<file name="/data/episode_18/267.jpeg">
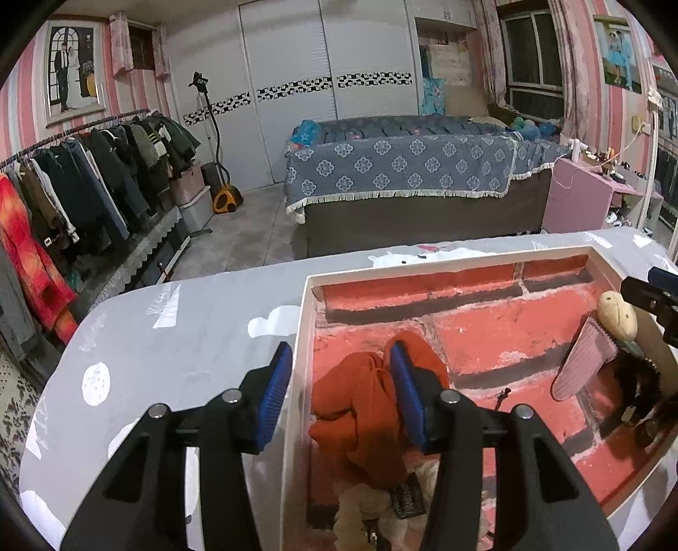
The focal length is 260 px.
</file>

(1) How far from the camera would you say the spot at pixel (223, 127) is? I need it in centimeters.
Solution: 258.6 centimeters
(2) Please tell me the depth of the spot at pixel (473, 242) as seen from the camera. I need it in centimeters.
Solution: 29.1 centimeters
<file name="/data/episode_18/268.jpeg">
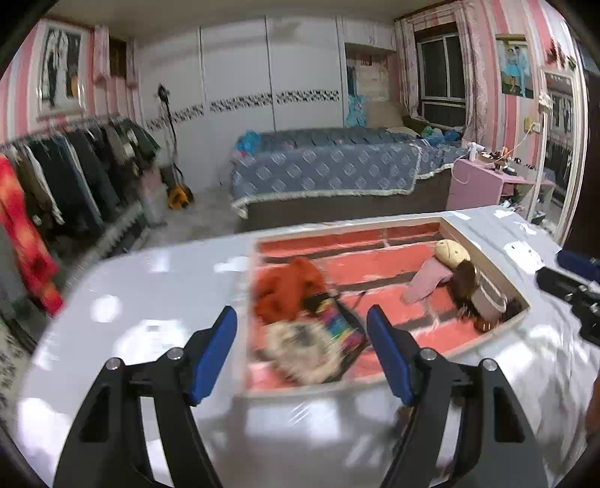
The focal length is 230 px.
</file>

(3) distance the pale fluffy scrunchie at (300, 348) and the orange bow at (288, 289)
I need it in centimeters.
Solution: 5.8 centimeters
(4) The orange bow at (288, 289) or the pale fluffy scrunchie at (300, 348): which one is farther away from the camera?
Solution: The orange bow
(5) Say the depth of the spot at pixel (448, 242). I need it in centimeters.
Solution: 26.9 centimeters
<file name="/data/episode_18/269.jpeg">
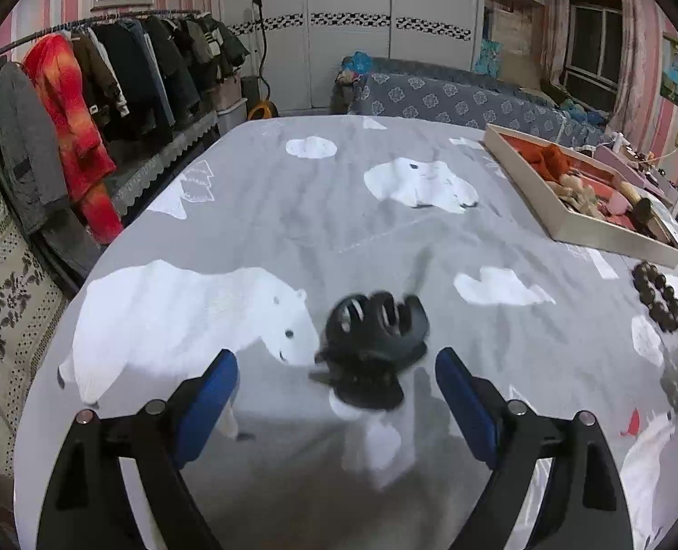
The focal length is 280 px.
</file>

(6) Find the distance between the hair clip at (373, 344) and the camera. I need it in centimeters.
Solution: 11.0 centimeters
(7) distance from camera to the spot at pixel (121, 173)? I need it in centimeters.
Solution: 113.0 centimeters
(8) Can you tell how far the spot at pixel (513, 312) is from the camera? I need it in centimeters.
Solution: 15.3 centimeters
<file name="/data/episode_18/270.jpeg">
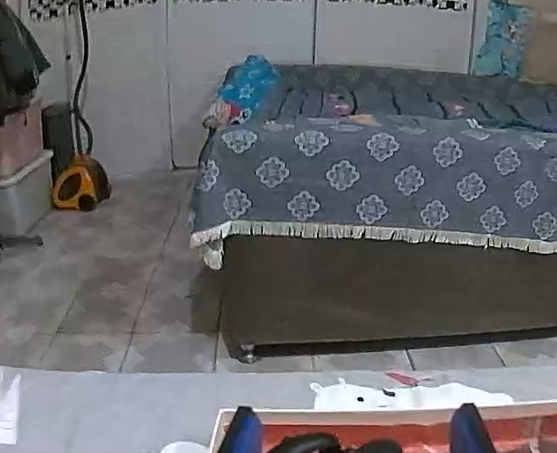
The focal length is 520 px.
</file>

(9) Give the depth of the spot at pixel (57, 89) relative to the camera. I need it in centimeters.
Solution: 320.1 centimeters
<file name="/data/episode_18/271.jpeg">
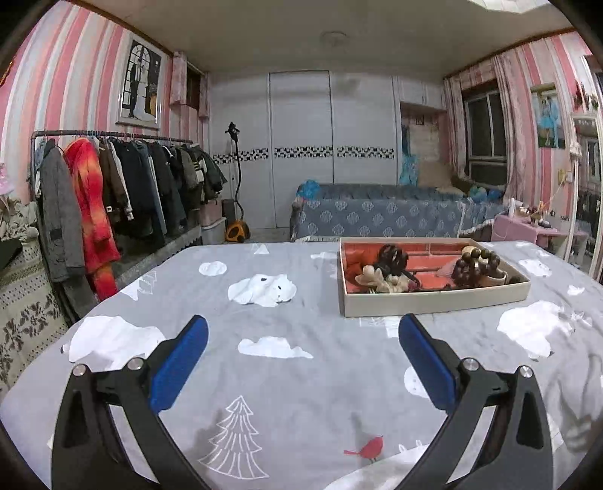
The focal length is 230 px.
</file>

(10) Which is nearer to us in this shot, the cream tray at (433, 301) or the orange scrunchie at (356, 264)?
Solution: The cream tray
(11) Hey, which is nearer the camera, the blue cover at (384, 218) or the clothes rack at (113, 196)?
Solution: The clothes rack
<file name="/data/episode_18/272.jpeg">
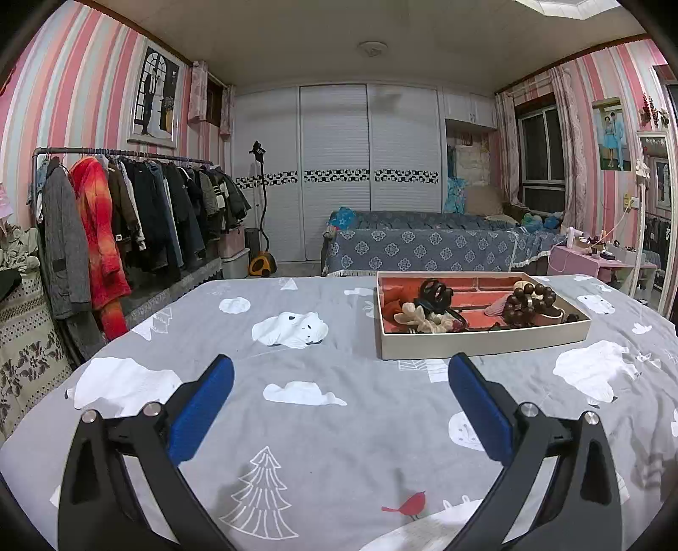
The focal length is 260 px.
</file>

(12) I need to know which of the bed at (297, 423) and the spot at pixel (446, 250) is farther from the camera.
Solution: The spot at pixel (446, 250)
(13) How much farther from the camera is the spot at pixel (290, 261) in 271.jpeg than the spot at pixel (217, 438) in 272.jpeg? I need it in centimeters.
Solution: 29.9 centimeters
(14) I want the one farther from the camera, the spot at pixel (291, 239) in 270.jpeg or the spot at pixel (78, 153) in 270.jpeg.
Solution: The spot at pixel (78, 153) in 270.jpeg
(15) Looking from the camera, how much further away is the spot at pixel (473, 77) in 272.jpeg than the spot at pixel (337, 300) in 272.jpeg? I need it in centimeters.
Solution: 194.8 centimeters
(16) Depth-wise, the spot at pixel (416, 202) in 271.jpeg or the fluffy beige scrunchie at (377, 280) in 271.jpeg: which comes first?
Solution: The fluffy beige scrunchie at (377, 280) in 271.jpeg
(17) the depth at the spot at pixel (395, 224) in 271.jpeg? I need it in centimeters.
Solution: 154.2 centimeters
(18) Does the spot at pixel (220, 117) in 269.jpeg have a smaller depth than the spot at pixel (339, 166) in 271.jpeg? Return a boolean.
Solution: True
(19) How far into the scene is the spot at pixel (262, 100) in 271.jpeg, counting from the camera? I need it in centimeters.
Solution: 305.0 centimeters
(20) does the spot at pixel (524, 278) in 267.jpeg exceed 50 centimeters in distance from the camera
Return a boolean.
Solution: False
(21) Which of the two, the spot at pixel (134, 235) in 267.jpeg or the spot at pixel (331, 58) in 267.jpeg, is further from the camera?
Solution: The spot at pixel (331, 58) in 267.jpeg
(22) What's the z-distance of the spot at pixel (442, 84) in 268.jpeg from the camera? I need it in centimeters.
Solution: 211.5 centimeters
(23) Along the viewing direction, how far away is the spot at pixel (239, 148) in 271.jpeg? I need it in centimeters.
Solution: 331.8 centimeters
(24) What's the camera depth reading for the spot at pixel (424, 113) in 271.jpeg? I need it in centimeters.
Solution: 312.6 centimeters
